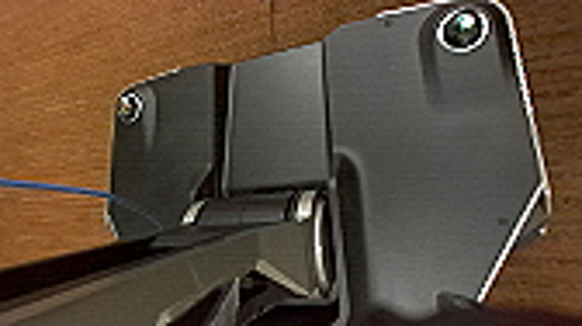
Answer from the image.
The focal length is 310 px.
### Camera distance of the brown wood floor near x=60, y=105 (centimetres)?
107.4

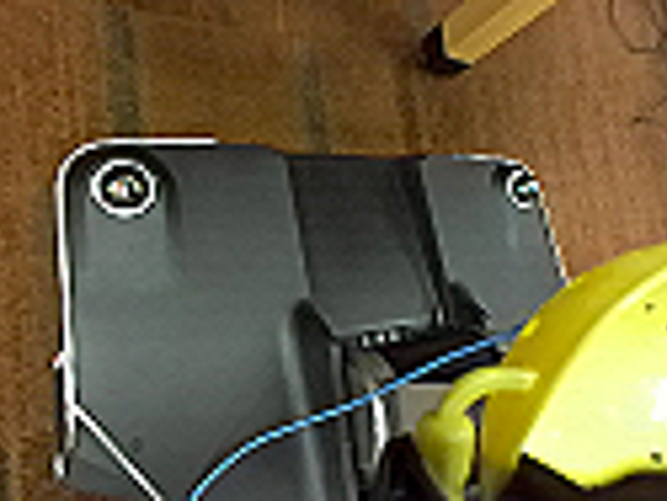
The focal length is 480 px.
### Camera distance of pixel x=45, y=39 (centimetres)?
74.3

